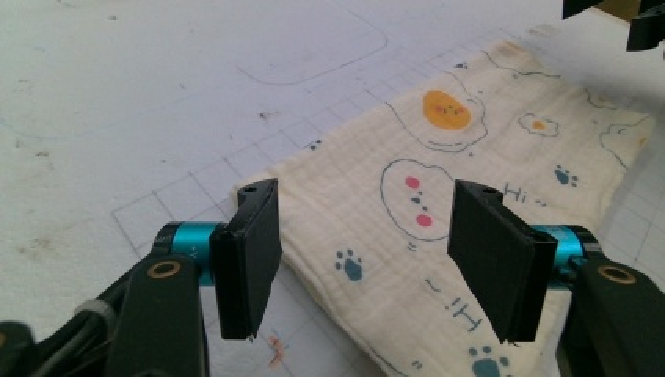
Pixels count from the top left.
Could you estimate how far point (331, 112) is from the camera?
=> ~8.9in
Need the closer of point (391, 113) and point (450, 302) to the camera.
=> point (450, 302)
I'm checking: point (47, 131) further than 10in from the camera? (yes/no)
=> no
